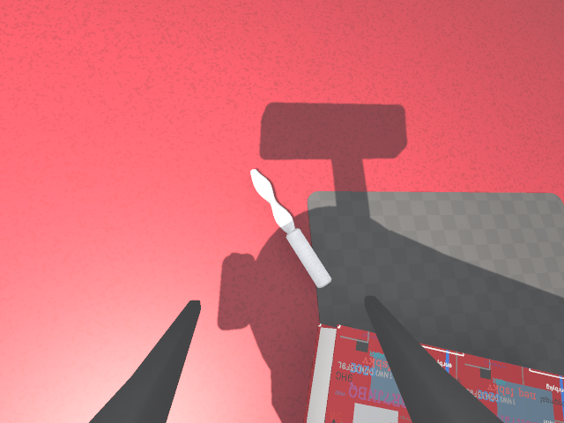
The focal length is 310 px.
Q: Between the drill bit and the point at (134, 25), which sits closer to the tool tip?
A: the drill bit
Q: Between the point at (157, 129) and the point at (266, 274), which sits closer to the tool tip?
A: the point at (266, 274)
